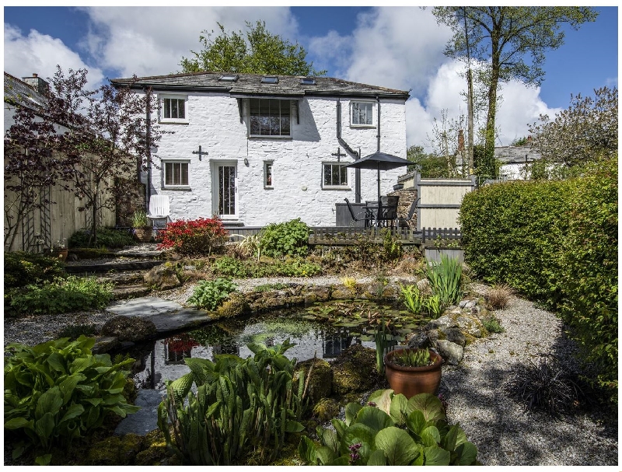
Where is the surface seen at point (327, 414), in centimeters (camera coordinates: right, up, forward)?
(13, -137, 312)

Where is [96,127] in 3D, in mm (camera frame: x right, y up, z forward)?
(-6306, 3170, 11938)

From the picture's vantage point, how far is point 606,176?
2980 millimetres

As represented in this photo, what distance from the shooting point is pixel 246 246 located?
10461 millimetres

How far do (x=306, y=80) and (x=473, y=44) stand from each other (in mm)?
7559

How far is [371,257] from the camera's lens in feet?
34.0

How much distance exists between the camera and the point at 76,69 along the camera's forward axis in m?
11.1

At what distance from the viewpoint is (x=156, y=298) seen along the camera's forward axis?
23.6 feet

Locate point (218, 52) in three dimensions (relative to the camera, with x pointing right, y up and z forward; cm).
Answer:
(-594, 1174, 2603)

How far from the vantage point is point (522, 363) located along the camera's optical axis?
394 cm

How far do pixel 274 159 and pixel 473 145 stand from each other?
8.75 metres

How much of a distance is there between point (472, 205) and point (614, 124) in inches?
357

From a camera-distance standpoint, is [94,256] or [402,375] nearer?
[402,375]

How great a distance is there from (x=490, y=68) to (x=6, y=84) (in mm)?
17622

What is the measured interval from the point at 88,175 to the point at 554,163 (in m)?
16.3

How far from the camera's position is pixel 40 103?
11453mm

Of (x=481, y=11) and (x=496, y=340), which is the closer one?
(x=496, y=340)

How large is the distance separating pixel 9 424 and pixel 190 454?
1.09 m

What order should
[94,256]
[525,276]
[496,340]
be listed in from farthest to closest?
[94,256] > [525,276] > [496,340]

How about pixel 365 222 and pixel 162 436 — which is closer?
pixel 162 436

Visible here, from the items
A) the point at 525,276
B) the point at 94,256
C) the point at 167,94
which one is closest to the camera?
the point at 525,276

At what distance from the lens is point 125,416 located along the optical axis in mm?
2846

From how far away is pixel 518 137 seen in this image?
3856cm
